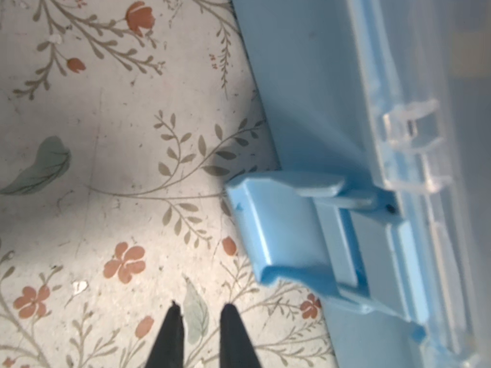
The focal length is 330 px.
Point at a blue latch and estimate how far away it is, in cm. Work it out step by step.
Position in the image: (324, 235)
Opposite edges: (233, 209), (418, 265)
Size in pixels = √((418 - 233)² + (265 - 209)²) = 193 px
Actual size ≈ 7.1 cm
Distance from the camera = focal length × actual size / size in pixels = 330 × 7.1 / 193 = 12.1 cm
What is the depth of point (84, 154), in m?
0.128
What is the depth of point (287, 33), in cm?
11.4
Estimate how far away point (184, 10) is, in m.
0.137
